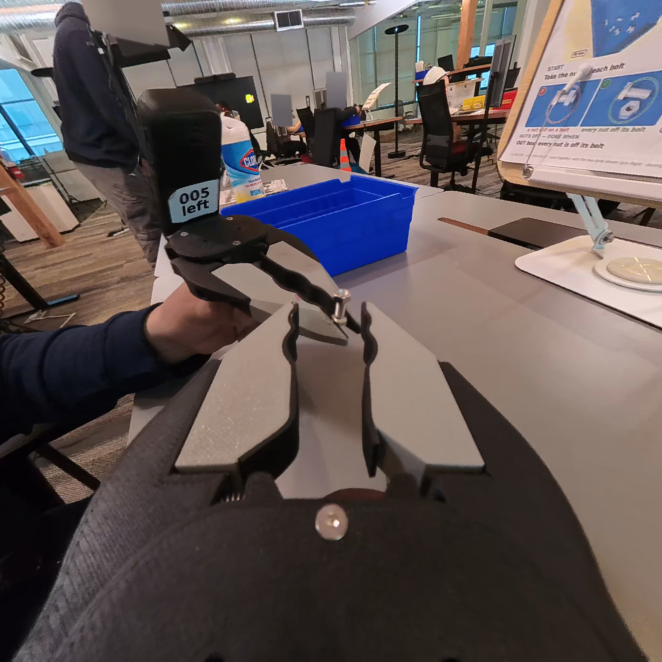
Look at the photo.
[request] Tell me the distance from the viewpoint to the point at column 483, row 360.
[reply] 27.5 centimeters.
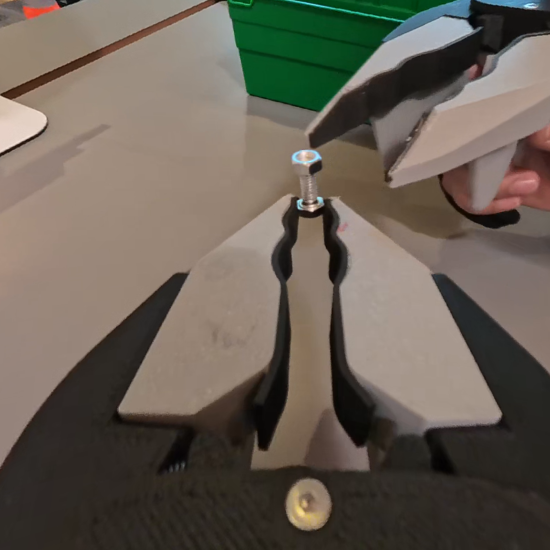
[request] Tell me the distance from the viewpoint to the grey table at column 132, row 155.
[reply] 34.2 centimeters.
